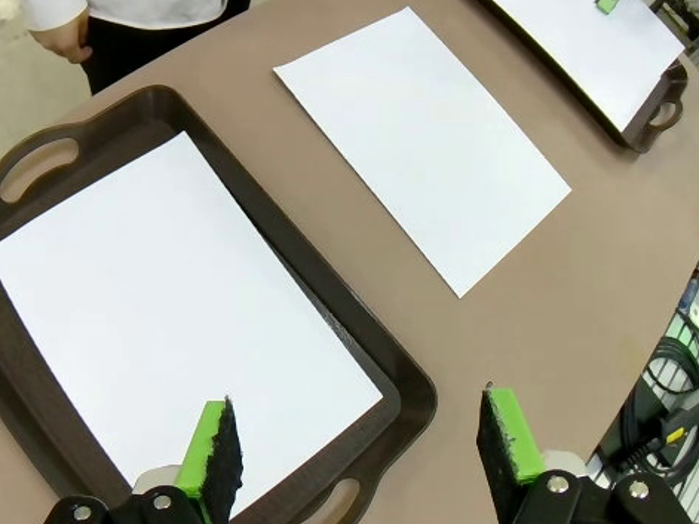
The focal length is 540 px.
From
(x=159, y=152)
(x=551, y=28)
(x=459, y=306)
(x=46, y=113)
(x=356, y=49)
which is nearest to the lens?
(x=159, y=152)

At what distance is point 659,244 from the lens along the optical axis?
61.2 cm

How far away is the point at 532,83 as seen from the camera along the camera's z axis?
0.63 meters

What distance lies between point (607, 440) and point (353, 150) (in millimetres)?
524

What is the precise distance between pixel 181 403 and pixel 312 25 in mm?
416

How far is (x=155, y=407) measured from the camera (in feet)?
1.28

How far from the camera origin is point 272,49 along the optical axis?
1.742 feet

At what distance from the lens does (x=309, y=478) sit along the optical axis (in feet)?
1.34

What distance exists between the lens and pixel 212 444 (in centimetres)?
12.0

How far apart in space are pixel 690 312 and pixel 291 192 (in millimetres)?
705

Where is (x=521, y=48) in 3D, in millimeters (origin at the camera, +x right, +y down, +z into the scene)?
(228, -279, 643)

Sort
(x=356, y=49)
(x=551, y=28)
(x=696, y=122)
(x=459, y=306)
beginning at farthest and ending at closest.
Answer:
1. (x=696, y=122)
2. (x=551, y=28)
3. (x=356, y=49)
4. (x=459, y=306)

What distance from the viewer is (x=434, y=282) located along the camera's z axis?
1.645 feet

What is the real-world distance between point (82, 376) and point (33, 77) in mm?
1339

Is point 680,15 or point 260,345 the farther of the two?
point 680,15

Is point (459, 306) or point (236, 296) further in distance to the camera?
point (459, 306)

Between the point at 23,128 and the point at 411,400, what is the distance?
1359 mm

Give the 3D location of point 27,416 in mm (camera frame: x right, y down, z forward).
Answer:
(-252, 124, 358)

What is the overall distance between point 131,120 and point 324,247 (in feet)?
0.70

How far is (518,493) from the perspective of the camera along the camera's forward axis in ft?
0.34

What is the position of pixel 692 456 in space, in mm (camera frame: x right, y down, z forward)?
(542, 308, 687)

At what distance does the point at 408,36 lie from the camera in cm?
59.0
